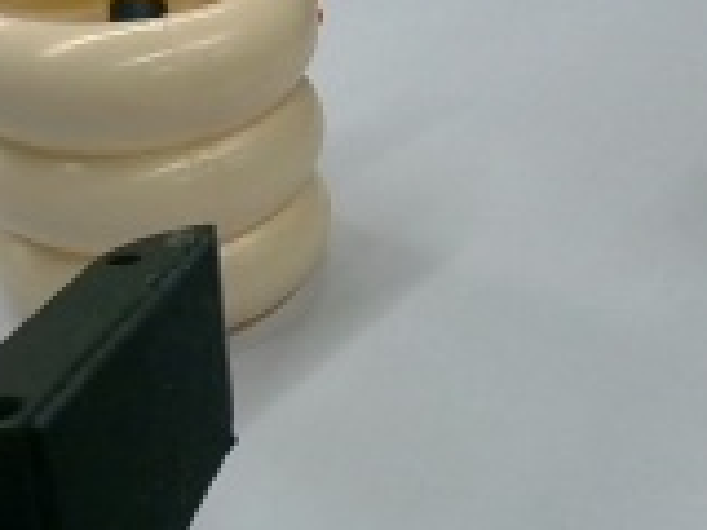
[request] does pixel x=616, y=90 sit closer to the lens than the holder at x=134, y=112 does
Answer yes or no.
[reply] No.
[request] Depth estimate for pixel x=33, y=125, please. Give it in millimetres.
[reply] Around 253 millimetres.
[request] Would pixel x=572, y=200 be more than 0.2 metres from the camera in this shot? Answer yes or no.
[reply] Yes.
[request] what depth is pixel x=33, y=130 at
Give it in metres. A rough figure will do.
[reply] Around 0.25 metres.
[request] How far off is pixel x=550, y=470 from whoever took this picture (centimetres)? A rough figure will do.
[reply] Around 25 centimetres.
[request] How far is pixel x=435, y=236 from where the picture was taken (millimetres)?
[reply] Around 341 millimetres.
